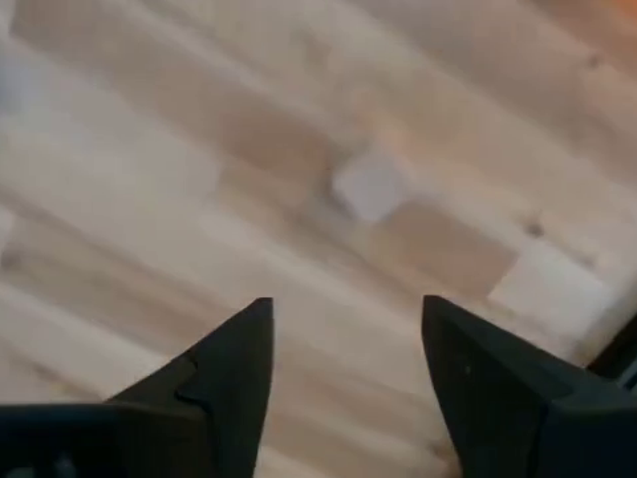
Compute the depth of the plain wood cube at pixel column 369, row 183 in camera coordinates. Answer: 23.1 cm.
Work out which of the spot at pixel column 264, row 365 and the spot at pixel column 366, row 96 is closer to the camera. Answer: The spot at pixel column 264, row 365.
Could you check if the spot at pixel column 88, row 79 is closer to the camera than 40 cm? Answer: Yes.
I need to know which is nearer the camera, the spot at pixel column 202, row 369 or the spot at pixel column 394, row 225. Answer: The spot at pixel column 202, row 369.
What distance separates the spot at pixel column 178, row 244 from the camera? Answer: 23.9 cm.
